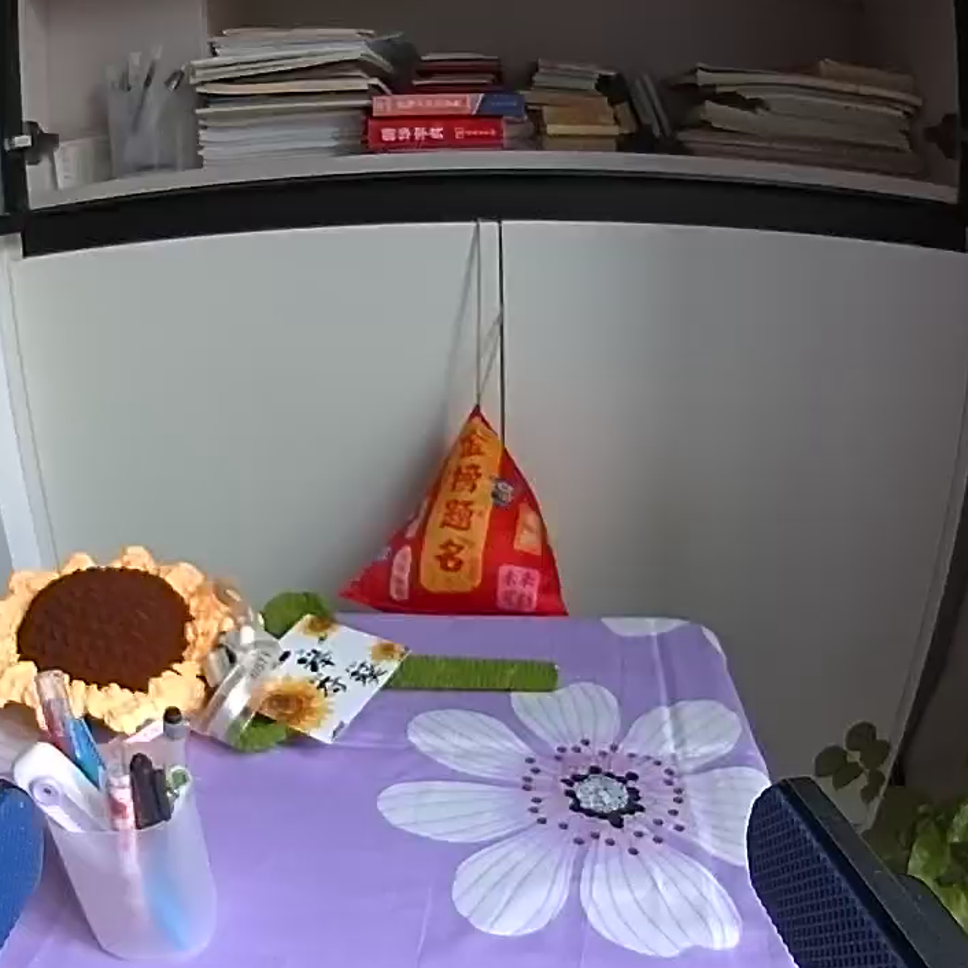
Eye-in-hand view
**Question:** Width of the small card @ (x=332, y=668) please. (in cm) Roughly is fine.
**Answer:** It's about 7 centimetres across.

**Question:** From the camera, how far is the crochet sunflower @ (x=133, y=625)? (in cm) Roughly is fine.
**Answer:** Maybe 57 centimetres.

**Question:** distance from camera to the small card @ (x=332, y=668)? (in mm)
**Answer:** Around 584 millimetres.

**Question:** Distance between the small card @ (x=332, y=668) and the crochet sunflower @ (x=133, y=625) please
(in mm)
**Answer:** Just about 143 millimetres.

